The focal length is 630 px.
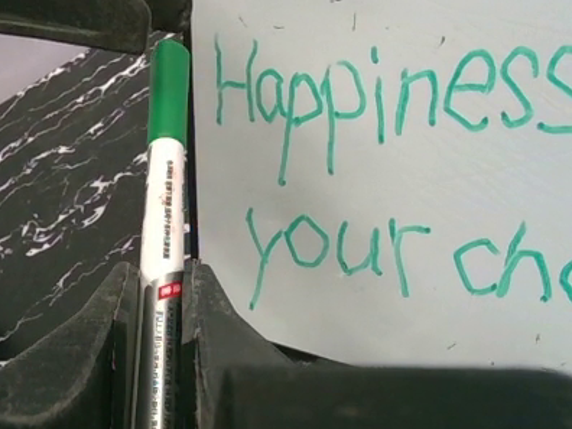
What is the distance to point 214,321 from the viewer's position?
108 millimetres

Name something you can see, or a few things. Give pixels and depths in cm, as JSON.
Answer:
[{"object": "green marker", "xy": [162, 211], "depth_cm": 15.0}]

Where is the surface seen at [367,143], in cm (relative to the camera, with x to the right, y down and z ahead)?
(3.7, -3.3, 30.4)

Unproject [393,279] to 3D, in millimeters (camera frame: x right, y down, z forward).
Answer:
(51, 31, 314)

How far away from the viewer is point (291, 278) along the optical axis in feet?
1.129

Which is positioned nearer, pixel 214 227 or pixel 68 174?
pixel 214 227

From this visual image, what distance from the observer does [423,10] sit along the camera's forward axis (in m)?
0.276

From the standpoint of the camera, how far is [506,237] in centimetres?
28.4

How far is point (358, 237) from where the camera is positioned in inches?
12.52

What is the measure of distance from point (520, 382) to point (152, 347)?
95 millimetres

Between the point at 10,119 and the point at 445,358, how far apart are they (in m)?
0.546

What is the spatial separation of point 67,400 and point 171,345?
0.054 metres

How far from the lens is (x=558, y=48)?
0.841ft

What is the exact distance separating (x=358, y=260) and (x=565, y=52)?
12.9 cm

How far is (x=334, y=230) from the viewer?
0.324 metres

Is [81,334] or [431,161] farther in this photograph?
[431,161]

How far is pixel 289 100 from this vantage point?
0.318 metres

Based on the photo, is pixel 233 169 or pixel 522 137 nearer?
pixel 522 137
